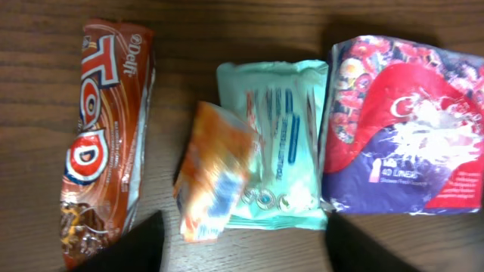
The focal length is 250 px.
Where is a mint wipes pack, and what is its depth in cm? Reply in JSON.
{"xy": [271, 91], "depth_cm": 15.8}
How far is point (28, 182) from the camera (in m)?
0.16
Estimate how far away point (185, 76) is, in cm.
18.0
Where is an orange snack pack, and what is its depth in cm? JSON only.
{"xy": [101, 178], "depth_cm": 14.5}
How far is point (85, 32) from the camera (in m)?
0.15
